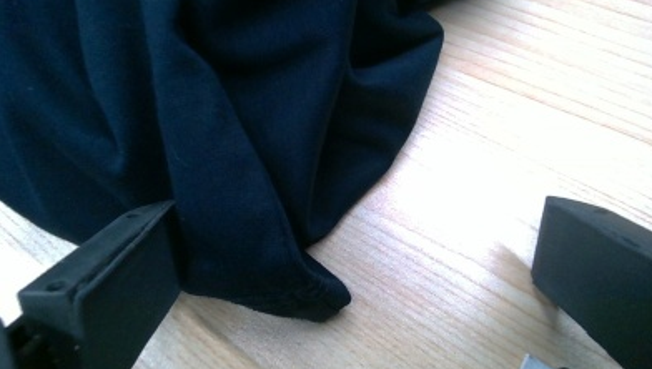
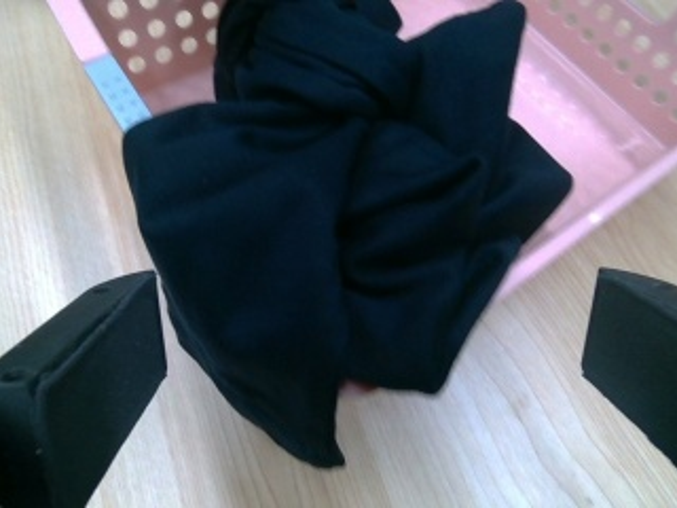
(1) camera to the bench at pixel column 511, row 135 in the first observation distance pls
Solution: 4.7 inches
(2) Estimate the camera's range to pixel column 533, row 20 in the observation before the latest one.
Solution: 5.8 inches
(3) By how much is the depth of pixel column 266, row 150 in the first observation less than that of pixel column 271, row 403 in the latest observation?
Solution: 2.5 inches
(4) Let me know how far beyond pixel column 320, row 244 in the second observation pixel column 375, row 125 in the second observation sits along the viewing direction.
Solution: 1.1 inches
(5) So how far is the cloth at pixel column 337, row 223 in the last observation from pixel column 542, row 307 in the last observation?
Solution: 6.0 inches
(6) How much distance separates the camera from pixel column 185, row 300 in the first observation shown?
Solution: 3.8 inches
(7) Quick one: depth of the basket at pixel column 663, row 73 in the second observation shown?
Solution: 11.1 inches
